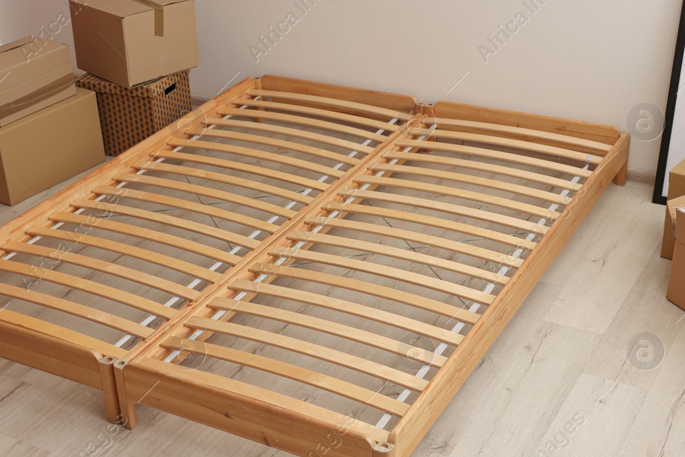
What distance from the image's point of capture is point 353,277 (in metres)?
2.63

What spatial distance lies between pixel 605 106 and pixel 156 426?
196 centimetres

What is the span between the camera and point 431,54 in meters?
3.37

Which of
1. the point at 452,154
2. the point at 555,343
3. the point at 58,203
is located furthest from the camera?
the point at 452,154

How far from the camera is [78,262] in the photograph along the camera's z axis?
8.16 feet

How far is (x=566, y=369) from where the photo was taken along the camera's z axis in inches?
89.0

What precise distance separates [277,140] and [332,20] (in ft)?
2.07

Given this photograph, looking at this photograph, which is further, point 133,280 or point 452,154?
point 452,154

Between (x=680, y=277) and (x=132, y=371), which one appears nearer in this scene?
(x=132, y=371)

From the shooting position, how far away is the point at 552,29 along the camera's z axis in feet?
10.2

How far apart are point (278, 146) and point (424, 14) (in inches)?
30.1

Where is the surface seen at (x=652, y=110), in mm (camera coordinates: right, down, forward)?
(1069, -405, 3046)

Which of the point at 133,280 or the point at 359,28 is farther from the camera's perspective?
the point at 359,28

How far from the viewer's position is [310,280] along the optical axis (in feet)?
8.03

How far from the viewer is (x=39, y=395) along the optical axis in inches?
87.3

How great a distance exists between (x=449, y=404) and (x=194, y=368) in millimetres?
644

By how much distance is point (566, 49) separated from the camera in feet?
10.2

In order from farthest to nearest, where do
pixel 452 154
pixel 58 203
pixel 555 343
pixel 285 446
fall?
pixel 452 154
pixel 58 203
pixel 555 343
pixel 285 446

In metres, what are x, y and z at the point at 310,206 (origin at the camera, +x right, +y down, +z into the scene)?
(-0.10, -0.07, 2.77)

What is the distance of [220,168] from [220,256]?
87 centimetres

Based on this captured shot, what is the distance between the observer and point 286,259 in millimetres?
2568

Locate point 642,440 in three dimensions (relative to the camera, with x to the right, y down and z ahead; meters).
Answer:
(0.69, 0.49, 2.03)

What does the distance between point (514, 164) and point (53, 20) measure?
2.30 m
